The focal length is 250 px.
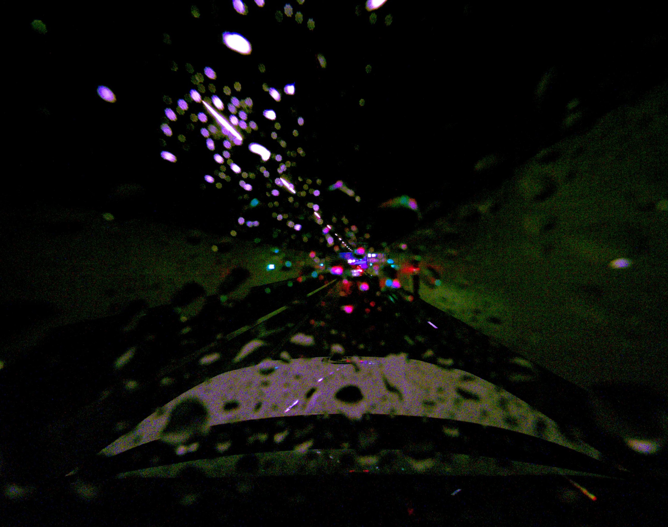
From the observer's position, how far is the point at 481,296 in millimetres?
5251

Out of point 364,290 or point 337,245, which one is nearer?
point 364,290

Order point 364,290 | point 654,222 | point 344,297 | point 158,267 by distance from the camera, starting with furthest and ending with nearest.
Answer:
point 364,290, point 344,297, point 158,267, point 654,222

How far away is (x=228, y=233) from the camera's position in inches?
543

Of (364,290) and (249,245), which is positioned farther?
(249,245)

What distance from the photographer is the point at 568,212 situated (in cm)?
302

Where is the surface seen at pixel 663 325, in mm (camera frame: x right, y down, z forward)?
(2798, 544, 2156)

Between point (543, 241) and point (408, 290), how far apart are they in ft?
32.7

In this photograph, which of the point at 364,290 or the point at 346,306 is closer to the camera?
the point at 346,306

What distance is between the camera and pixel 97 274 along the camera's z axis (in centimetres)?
702

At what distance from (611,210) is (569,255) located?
0.66 meters

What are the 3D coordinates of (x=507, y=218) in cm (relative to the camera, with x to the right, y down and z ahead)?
(286, -73, 423)

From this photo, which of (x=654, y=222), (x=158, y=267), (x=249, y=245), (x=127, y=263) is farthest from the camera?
(x=249, y=245)

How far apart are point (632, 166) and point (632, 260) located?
2.87 ft

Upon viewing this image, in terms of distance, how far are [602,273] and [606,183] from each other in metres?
0.92

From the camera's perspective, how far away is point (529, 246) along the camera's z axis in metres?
3.72

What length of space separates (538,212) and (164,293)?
11.1m

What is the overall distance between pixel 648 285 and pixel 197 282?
1275cm

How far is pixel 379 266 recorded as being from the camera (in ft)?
95.3

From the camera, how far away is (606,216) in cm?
261

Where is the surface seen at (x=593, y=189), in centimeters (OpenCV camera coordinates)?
(279, -79, 273)

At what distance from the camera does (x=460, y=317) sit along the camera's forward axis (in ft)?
21.2

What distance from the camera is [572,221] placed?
301 centimetres
